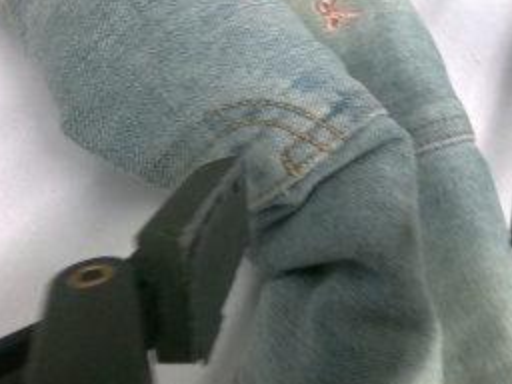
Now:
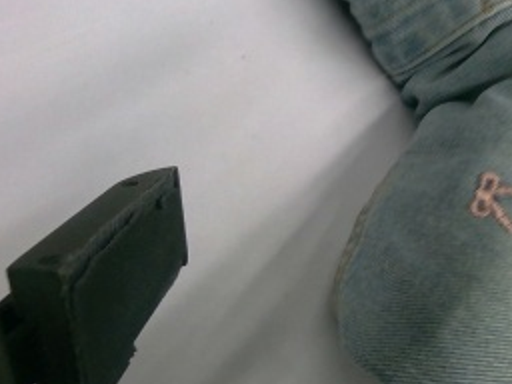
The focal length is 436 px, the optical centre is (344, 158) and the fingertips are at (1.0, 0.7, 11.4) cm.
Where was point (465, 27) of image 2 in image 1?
[271, 192]
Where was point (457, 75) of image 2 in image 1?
[282, 244]
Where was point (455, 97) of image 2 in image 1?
[289, 270]
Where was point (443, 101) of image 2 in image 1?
[276, 275]
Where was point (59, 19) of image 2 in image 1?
out of view
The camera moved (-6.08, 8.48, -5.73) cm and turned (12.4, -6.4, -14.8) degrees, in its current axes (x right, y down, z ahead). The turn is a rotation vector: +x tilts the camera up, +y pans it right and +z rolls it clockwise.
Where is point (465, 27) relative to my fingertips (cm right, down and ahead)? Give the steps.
Match in image 1: (271, 192)
Lens distortion: small
Without the rotation = (271, 192) rotated by (-12.4, 6.4, 14.8) degrees = (300, 274)
Parallax in y = 274 - 27 = 247 px
Pixels from centre = 274 - 158 = 116 px
Depth = (focal length × move down - pixels from centre × move ahead) / parallax = (436 × 8.48 - 116 × (-5.73)) / 247 = (3697.28 - (-664.68)) / 247 = 4361.96 / 247 = 17.7 cm
Right of the camera = (x - centre x) × depth / focal length = (465 - 344) × 17.7 / 436 = 4.9 cm
Down from the camera = (y - centre y) × depth / focal length = (27 - 158) × 17.7 / 436 = -5.3 cm
Offset = (right, down, depth) - fingertips = (4.9, -5.3, 17.7) - (1.0, 0.7, 11.4) = (3.9, -6.0, 6.3) cm
Would closing now pinch that exact spot? no
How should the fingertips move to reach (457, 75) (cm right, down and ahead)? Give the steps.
Match in image 1: (282, 244)
Lens distortion: small
Without the rotation = (282, 244) rotated by (-12.4, 6.4, 14.8) degrees = (295, 331)
Parallax in y = 331 - 75 = 256 px
Pixels from centre = 331 - 158 = 173 px
Depth = (focal length × move down - pixels from centre × move ahead) / parallax = (436 × 8.48 - 173 × (-5.73)) / 256 = (3697.28 - (-991.29)) / 256 = 4688.57 / 256 = 18.3 cm
Right of the camera = (x - centre x) × depth / focal length = (457 - 344) × 18.3 / 436 = 4.7 cm
Down from the camera = (y - centre y) × depth / focal length = (75 - 158) × 18.3 / 436 = -3.5 cm
Offset = (right, down, depth) - fingertips = (4.7, -3.5, 18.3) - (1.0, 0.7, 11.4) = (3.7, -4.2, 6.9) cm
Would closing now pinch that exact spot? no
